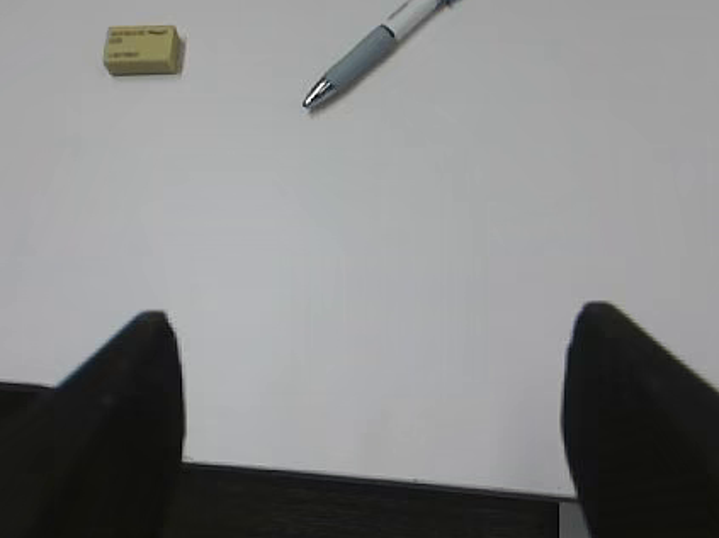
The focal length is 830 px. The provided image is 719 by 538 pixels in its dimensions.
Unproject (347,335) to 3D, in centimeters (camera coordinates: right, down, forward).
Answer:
(-0.5, 2.6, 33.4)

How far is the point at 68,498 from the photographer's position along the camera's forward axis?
3.32 inches

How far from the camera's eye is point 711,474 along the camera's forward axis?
0.08 meters

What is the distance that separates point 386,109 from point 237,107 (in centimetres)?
6.9

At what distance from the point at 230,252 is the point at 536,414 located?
5.50 inches

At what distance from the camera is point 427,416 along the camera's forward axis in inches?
12.59

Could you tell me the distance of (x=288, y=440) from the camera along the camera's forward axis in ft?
1.05

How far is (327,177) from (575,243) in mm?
109

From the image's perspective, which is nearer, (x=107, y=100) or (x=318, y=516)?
(x=107, y=100)

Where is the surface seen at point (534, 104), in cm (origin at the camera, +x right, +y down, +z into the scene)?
(7.8, -7.3, 36.5)

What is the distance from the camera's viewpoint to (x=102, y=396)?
0.10 m

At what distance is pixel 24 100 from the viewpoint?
38.9cm

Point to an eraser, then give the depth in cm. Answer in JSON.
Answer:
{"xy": [145, 51], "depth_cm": 38.1}

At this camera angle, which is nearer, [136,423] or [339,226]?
[136,423]

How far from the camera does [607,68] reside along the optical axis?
0.37 m

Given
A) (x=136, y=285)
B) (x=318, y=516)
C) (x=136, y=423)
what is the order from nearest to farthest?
(x=136, y=423) → (x=136, y=285) → (x=318, y=516)

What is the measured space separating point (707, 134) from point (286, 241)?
186 mm

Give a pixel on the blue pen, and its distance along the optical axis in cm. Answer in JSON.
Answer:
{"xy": [413, 12], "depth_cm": 38.0}

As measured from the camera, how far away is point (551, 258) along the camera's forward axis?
33.8cm
